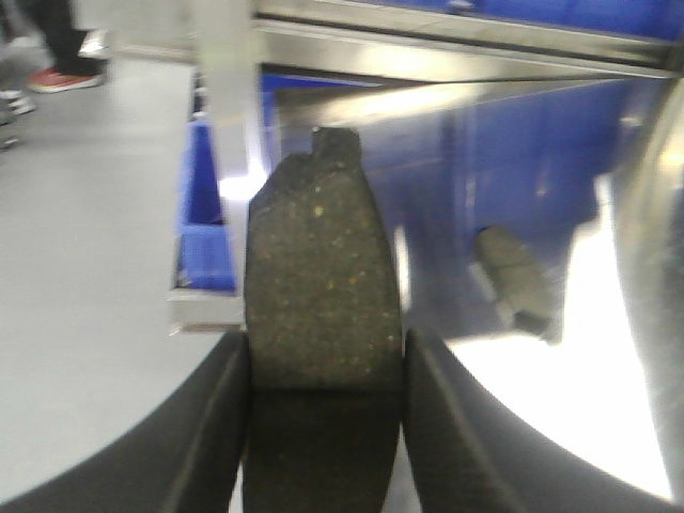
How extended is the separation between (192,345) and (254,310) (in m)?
1.227

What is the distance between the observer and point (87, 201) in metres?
1.679

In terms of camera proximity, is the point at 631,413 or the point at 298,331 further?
the point at 631,413

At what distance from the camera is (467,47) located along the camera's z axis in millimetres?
666

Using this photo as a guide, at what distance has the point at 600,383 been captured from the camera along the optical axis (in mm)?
350

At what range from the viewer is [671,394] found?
13.52 inches

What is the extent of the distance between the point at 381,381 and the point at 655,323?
358mm

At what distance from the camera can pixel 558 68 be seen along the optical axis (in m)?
0.679

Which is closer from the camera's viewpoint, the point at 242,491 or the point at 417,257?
the point at 242,491

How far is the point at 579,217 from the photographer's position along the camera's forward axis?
47.2cm

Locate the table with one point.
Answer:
[492, 390]

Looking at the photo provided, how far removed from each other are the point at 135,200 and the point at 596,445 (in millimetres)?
1596

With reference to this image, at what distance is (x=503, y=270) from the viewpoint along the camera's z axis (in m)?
0.408

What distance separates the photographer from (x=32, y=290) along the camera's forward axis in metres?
1.390

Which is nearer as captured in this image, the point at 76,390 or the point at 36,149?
the point at 76,390

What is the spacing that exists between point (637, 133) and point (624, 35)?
211 millimetres

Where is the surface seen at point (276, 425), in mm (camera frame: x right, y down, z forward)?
(-11, 40, 111)

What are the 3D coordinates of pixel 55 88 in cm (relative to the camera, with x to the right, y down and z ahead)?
(-113.9, -61.2, 224.3)
